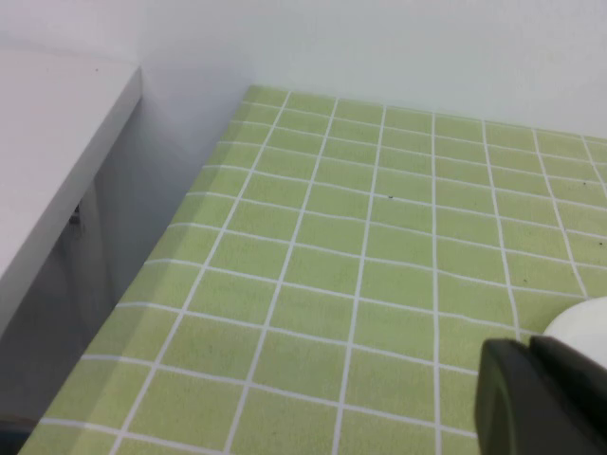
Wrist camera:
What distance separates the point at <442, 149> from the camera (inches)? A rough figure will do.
20 in.
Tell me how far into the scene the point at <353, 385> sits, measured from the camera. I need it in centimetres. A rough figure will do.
30 cm.
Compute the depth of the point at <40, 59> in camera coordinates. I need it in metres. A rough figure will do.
0.56 m.
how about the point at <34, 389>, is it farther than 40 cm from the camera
Yep.
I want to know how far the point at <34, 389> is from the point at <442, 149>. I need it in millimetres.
683 mm.
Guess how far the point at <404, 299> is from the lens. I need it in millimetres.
357 mm.
